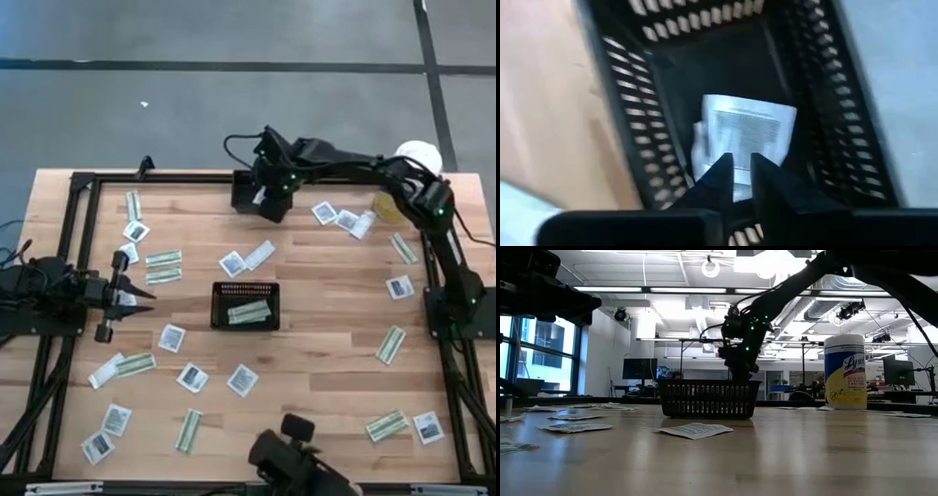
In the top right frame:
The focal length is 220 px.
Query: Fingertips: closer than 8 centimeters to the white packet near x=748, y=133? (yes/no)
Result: yes
